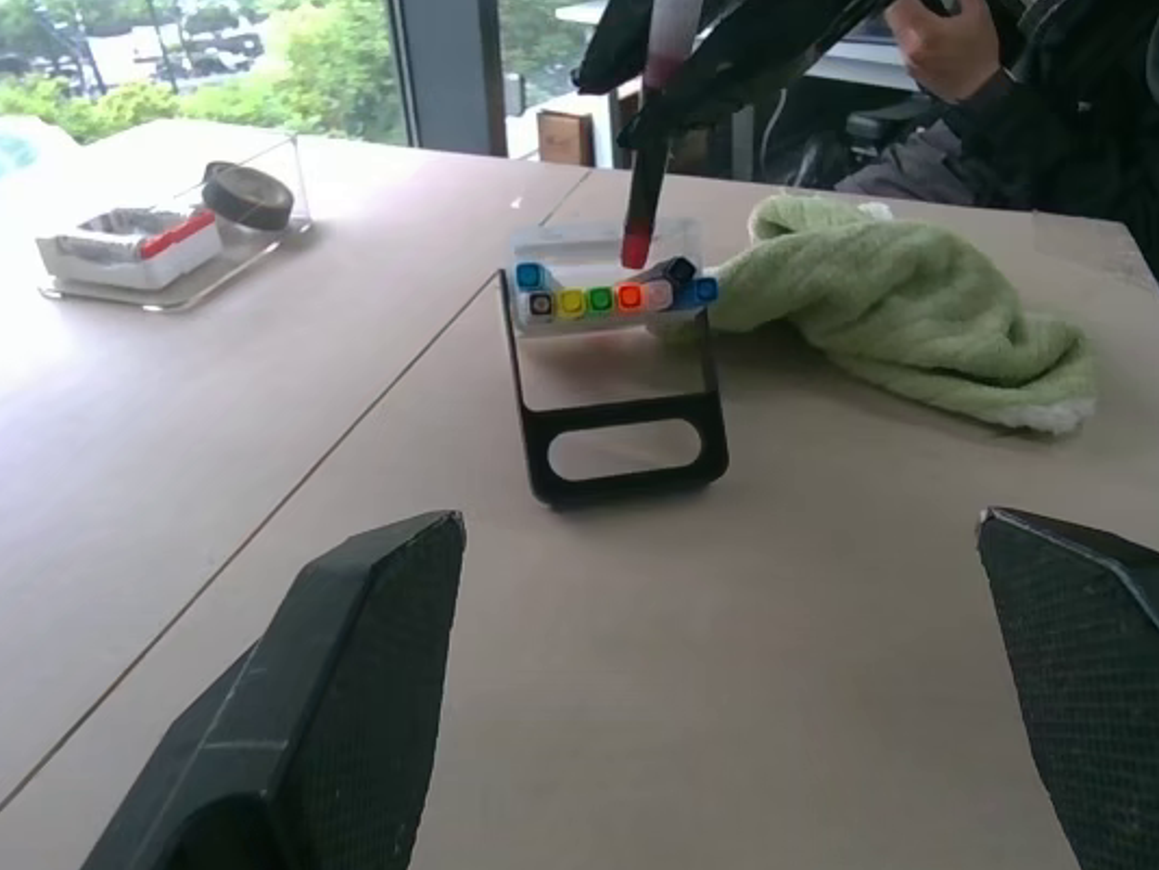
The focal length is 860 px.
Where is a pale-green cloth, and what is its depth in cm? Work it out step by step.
Pixel: (901, 300)
Opposite edges: (750, 250), (1093, 373)
Span in pixels = √((1093 − 750)² + (373 − 250)²) = 364 px
Real span ≈ 15.9 cm
Depth = focal length × real span / span in pixels = 860 × 15.9 / 364 = 37.6 cm
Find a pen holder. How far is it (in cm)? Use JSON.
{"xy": [578, 311], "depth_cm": 29.3}
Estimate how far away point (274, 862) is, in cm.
5.9
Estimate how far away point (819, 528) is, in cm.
31.6
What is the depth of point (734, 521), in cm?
31.8
